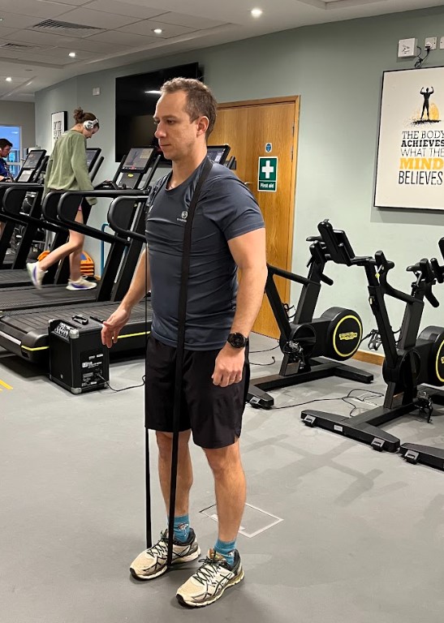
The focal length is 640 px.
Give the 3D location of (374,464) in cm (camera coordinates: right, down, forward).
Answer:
(88, 88, 367)

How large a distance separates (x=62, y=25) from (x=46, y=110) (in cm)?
511

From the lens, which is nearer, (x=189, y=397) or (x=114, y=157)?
(x=189, y=397)

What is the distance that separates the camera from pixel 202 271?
2.16 meters

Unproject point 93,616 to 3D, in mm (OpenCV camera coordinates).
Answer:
(-460, 1095, 2287)

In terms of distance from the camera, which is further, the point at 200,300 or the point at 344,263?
the point at 344,263

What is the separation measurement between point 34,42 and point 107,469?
20.3 ft

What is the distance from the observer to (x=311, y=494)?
3.29 metres

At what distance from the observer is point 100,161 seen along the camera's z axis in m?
7.37

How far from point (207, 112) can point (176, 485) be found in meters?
1.39

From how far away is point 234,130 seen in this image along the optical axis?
695 cm

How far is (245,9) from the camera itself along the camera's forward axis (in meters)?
5.46

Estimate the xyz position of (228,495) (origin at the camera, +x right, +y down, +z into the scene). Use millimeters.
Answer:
(24, 666, 2311)

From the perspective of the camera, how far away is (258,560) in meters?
2.67

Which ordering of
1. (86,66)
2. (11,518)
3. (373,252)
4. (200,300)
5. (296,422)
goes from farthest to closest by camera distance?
(86,66)
(373,252)
(296,422)
(11,518)
(200,300)

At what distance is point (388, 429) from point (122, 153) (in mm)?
6044

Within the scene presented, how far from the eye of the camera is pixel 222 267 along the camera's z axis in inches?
85.6

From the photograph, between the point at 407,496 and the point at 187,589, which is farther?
the point at 407,496

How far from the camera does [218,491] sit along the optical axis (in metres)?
2.33

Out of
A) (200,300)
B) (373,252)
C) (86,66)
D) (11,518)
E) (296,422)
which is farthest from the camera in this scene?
(86,66)

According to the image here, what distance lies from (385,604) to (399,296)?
2.28 meters

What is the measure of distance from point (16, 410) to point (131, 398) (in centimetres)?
80

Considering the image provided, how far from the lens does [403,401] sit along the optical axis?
4.40m
